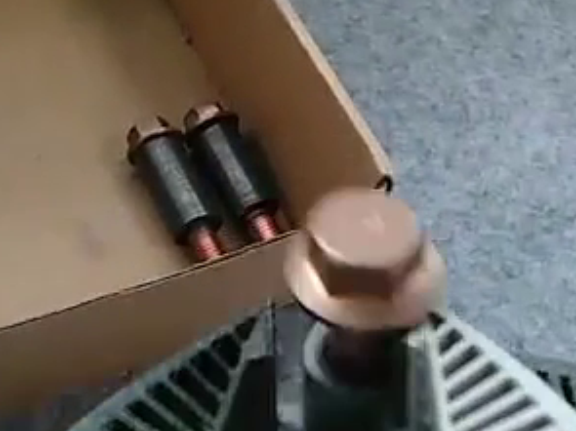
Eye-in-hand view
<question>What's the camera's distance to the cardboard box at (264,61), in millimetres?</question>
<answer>298 mm</answer>
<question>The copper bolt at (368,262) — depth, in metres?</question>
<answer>0.106 m</answer>
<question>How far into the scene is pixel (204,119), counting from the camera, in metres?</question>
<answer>0.315 m</answer>
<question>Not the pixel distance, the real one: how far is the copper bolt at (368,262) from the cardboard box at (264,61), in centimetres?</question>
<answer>20.1 cm</answer>
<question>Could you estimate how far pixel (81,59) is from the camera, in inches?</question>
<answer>13.1 in</answer>
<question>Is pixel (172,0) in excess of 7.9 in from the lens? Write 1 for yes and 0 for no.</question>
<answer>1</answer>
